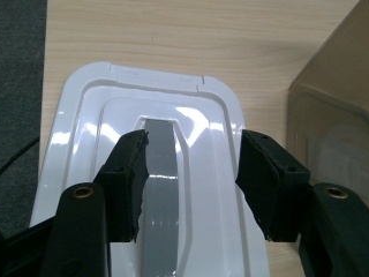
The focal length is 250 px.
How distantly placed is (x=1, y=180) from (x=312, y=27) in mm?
840

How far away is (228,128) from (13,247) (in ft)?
0.679

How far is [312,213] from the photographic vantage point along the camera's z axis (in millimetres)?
70

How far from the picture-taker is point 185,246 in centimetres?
18.9

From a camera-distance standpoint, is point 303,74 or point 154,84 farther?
point 303,74

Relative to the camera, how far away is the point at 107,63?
0.779 feet

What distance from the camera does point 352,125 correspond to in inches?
7.13

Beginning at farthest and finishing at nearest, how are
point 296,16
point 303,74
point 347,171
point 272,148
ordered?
point 296,16, point 303,74, point 347,171, point 272,148

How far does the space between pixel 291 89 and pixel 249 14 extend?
0.424 feet

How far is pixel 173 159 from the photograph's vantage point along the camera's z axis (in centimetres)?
19.9

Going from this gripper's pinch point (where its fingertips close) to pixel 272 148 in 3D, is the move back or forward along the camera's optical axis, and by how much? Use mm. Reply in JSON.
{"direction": "back", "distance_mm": 24}

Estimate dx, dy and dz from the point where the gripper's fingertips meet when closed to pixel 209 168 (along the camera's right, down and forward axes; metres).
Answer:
(0.017, 0.020, 0.110)

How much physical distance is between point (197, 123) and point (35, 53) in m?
0.924

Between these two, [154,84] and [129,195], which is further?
[154,84]

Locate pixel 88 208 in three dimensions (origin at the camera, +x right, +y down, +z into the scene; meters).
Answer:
(-0.025, 0.018, 0.063)

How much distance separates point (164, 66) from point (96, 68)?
0.233ft

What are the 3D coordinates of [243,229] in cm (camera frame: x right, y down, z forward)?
(4.8, 7.3, 20.5)

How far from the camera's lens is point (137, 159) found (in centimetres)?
8.7

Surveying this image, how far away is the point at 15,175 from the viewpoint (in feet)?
2.345

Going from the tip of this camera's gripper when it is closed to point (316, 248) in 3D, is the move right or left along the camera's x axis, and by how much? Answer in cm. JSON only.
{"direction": "right", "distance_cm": 3.1}

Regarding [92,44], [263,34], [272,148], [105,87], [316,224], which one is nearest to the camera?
[316,224]

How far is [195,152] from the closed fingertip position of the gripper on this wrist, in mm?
113

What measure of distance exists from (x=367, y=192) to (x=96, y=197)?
0.161 m

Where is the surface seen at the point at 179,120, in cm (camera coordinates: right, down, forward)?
(-0.5, -1.7, 23.6)

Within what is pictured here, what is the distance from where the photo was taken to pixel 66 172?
0.188 meters

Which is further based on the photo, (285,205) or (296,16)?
(296,16)

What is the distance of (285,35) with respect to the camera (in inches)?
13.62
